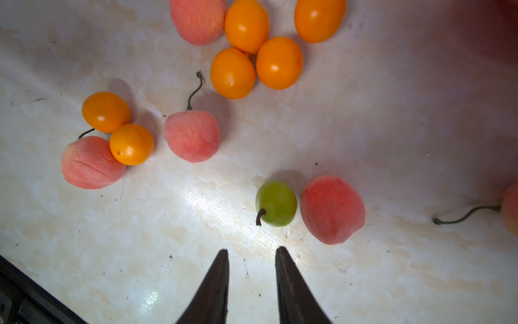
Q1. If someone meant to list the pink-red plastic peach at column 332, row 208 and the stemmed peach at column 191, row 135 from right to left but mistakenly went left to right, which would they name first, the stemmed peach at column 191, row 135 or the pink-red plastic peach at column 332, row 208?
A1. the stemmed peach

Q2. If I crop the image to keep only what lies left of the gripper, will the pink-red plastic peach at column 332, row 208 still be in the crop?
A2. no

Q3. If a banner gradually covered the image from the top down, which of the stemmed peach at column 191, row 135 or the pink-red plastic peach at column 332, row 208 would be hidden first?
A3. the stemmed peach

